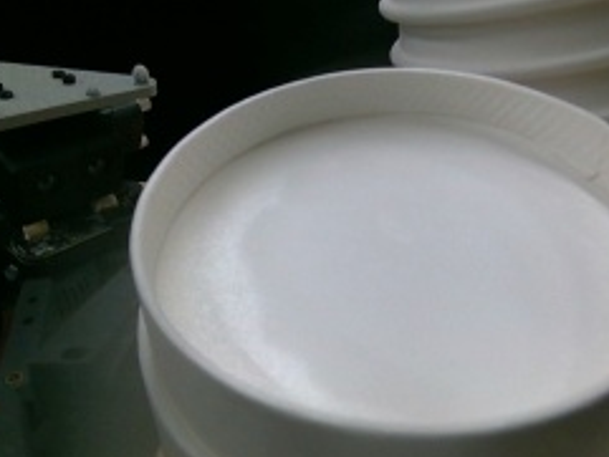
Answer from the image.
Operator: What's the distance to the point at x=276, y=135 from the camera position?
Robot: ~90 mm
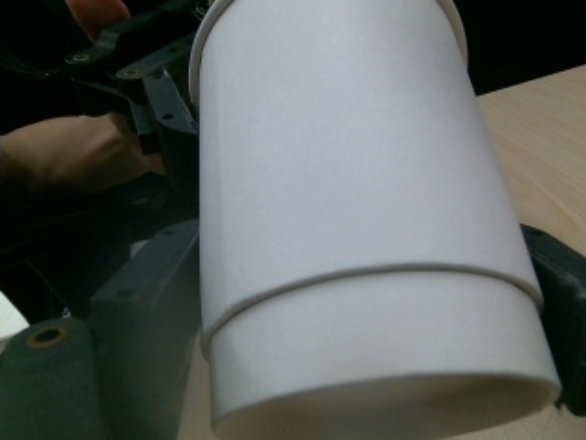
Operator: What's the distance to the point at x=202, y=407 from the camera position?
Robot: ~211 mm
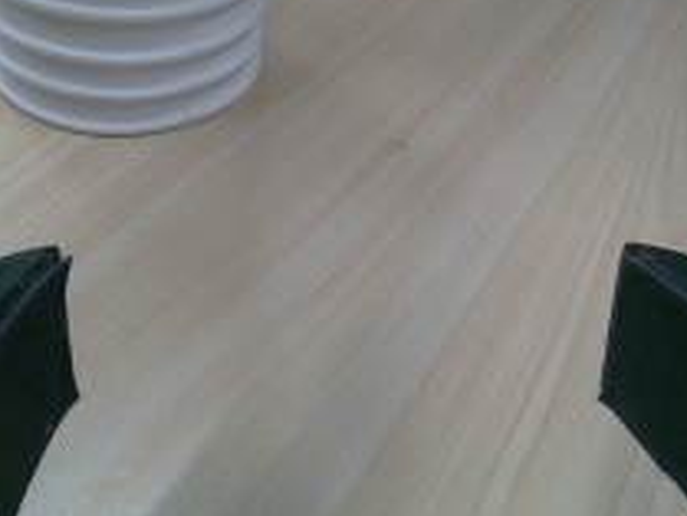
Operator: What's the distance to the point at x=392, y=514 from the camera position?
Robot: ~142 mm
